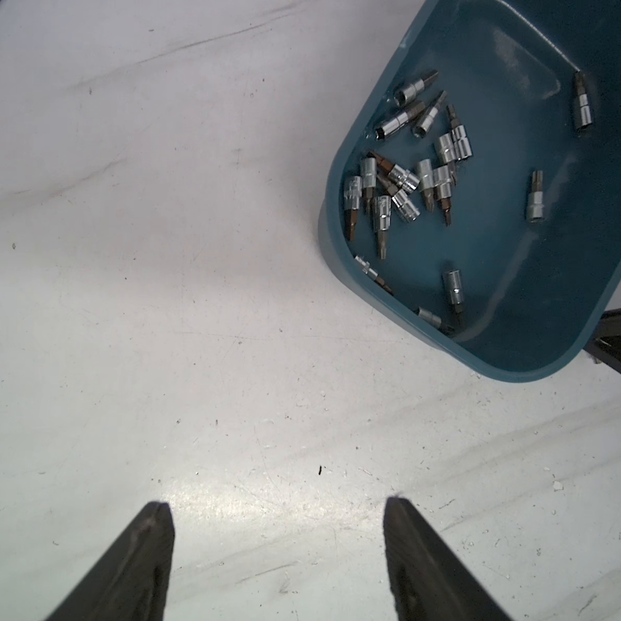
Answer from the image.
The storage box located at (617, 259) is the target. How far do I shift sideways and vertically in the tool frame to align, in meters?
right 0.194 m / up 0.026 m

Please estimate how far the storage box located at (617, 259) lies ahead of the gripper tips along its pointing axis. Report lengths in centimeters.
12.0 cm

